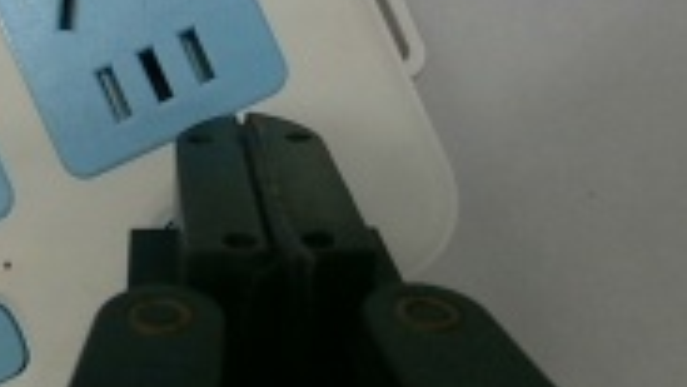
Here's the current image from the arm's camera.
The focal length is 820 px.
Along the viewing direction, how far away is the surface at 227,137, in mm? Leave out the unit.
108
Estimate how far the surface at 144,65 lies from the surface at 531,234 in the physical scene. (in mm) Leave out the unit.
76
So is the surface at 655,103 further from the camera than 90 mm, would you say?
yes
Between the surface at 628,193 and the surface at 670,193, how far is it, in mm? Leave out the unit.
7
nearer the camera? the surface at 531,234 or the surface at 144,65
surface at 144,65
From this vantage point, how far off is the surface at 24,58, in mm? Leave out the unit.
108
